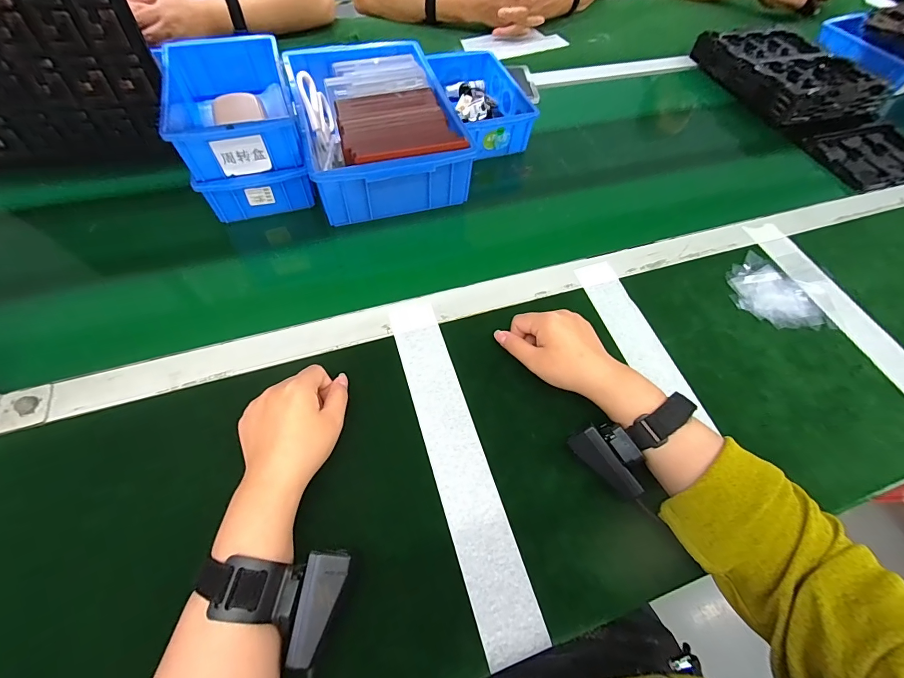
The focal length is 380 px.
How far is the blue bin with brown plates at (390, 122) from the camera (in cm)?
54.8
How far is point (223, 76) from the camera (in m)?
0.442
